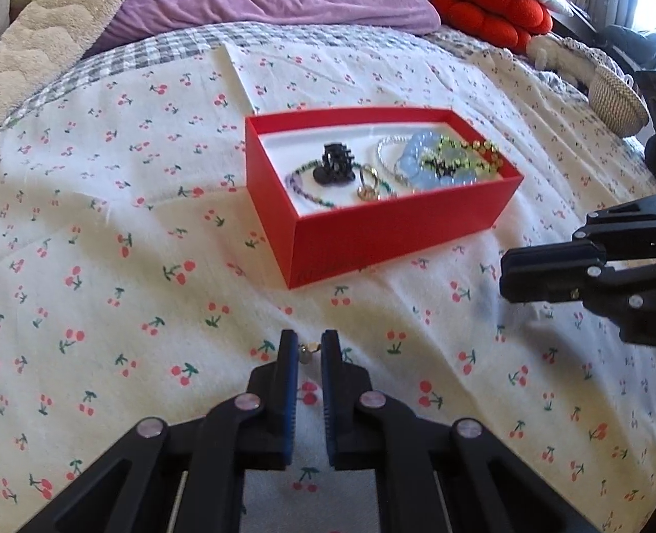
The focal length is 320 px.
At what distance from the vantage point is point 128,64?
25.0cm

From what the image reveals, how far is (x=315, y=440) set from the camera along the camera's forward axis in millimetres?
123

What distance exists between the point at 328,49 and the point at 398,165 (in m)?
0.25

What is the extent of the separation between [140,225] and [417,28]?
74.8 cm

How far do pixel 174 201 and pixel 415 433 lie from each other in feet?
0.63

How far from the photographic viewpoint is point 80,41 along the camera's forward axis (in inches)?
10.06

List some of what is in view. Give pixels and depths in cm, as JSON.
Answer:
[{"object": "white sheet", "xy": [116, 298], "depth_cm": 14.3}, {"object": "red box", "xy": [397, 231], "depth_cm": 16.9}]

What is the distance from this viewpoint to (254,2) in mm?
405

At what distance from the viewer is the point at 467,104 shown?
35.1 centimetres

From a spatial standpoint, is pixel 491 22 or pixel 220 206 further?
pixel 491 22

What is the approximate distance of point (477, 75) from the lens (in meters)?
0.41

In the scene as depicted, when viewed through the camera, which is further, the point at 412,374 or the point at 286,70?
the point at 286,70

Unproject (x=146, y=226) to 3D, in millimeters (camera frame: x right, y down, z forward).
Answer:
(-105, -23, 160)

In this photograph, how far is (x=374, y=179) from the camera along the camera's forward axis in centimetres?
18.7

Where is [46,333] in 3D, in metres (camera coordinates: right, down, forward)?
(-0.160, 0.040, 0.123)

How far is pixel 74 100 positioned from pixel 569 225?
0.52m

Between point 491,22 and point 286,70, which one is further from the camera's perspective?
point 491,22

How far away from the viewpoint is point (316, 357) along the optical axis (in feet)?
0.49
